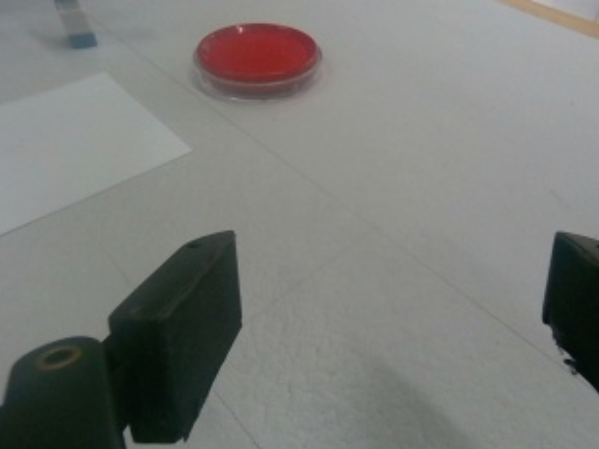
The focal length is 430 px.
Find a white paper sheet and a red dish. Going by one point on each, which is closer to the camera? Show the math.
White paper sheet: pixel (51, 147), depth ≈ 21.2 cm
Red dish: pixel (256, 59), depth ≈ 26.1 cm
Depths: 21.2 < 26.1
Closer: white paper sheet
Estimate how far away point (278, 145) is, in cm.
22.4
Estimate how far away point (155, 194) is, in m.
0.19
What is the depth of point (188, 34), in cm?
30.7
